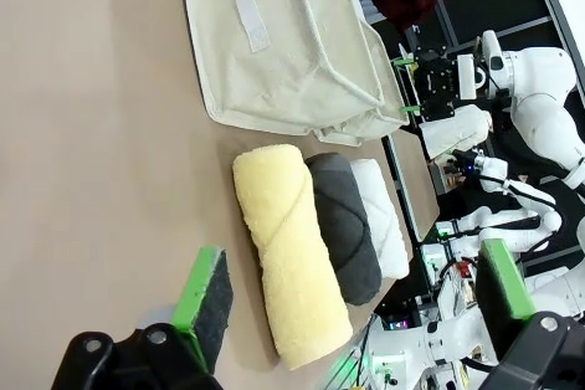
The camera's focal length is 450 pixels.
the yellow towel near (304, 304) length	20.9 centimetres
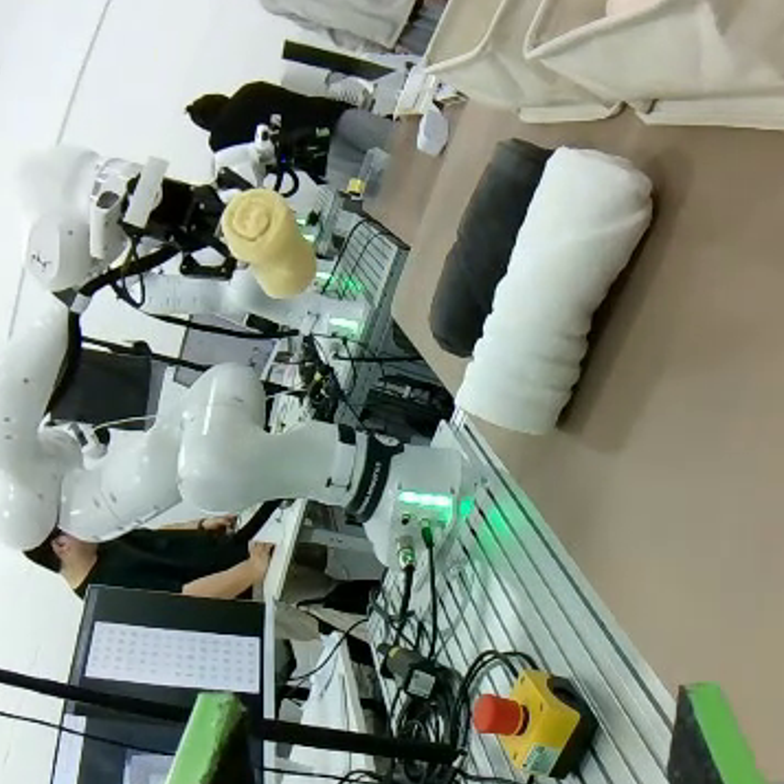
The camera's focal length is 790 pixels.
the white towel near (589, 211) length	20.9 centimetres
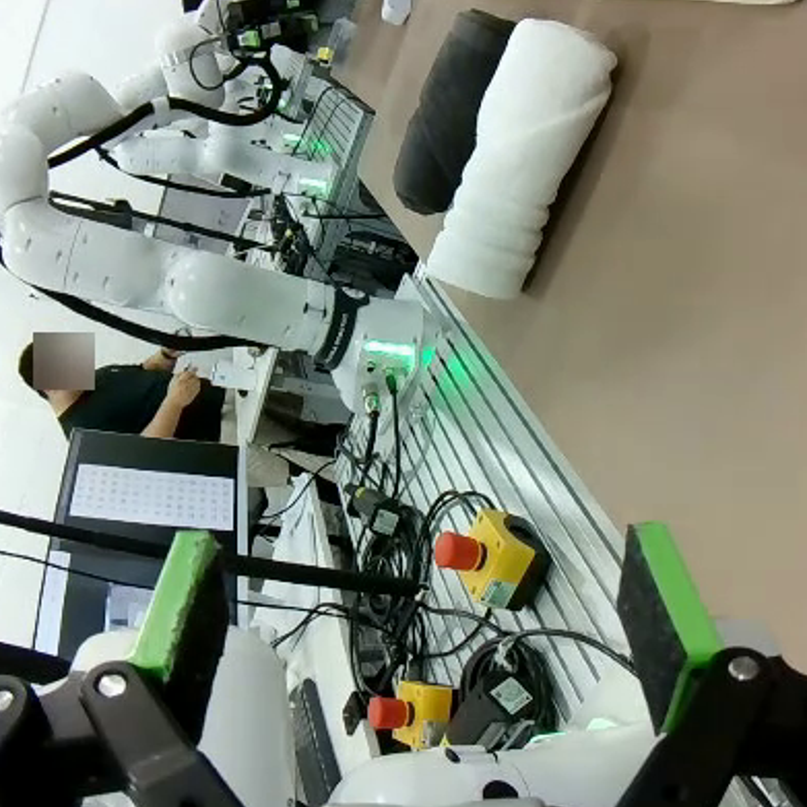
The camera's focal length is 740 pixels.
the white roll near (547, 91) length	21.6 centimetres
